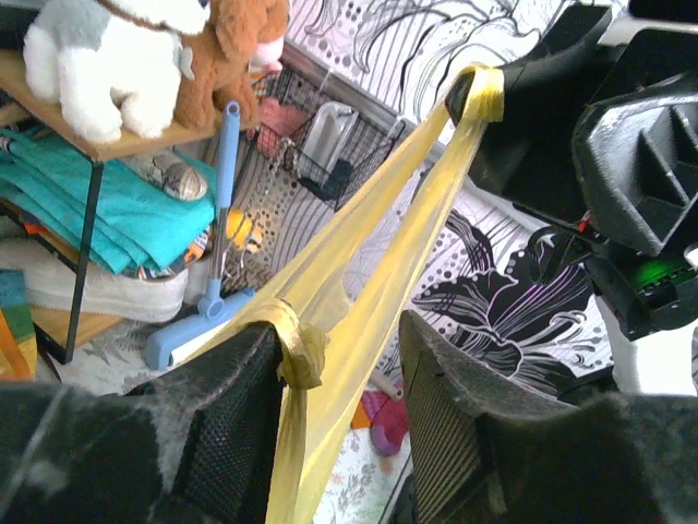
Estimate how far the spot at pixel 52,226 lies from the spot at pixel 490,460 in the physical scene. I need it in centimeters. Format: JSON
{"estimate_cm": 58.9}
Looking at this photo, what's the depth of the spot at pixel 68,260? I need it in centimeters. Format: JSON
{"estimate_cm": 52.1}
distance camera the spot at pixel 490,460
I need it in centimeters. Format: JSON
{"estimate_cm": 5.5}
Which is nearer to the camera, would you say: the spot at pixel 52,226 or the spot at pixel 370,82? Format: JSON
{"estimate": "spot at pixel 52,226"}
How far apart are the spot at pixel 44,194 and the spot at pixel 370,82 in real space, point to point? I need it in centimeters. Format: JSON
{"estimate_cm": 53.9}
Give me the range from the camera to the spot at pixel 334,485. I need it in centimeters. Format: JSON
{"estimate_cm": 69.4}
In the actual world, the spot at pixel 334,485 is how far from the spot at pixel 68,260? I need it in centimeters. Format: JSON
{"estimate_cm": 51.9}
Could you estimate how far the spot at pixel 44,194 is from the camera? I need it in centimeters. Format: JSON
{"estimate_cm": 50.4}
